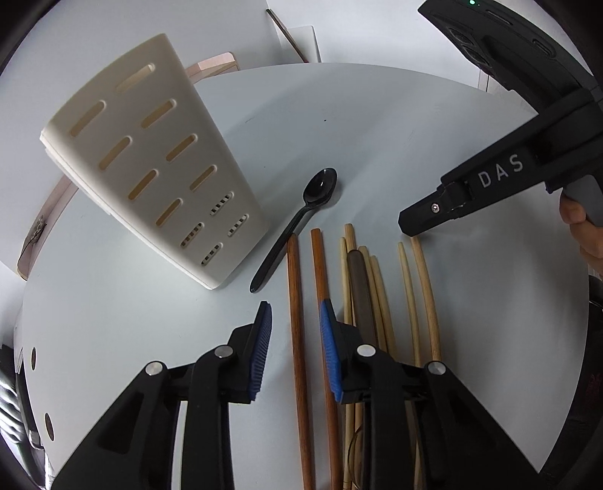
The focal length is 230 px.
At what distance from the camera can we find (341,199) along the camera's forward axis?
0.20 meters

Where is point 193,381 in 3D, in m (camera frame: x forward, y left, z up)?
(0.061, 0.033, -0.041)

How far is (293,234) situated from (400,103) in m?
0.28

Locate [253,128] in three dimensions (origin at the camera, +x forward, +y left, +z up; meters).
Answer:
(0.313, 0.067, 0.191)

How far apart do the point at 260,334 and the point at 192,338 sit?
9.7 centimetres

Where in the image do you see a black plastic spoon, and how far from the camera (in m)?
(321, 186), 0.199 m

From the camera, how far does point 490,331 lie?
0.11 metres

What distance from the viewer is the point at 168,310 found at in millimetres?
181

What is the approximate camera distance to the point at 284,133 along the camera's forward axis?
0.28m

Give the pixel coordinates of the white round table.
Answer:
(377, 132)

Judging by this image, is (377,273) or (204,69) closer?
(377,273)

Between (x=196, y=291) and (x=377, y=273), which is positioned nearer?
(x=377, y=273)

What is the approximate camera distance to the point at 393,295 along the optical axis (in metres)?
0.14

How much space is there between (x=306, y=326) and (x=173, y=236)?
4.02 inches

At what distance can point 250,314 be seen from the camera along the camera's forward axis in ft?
0.53

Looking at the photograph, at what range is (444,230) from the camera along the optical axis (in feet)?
0.52

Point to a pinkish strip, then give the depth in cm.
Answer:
(215, 62), 102.4 cm

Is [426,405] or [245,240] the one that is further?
[245,240]

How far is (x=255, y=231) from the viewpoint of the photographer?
0.590 feet

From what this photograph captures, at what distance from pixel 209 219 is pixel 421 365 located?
0.530ft

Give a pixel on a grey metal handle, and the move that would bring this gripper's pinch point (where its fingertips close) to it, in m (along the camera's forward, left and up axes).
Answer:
[362, 290], offset (0.013, -0.042, 0.011)

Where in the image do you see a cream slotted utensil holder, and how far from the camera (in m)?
[151,170], 0.097 m
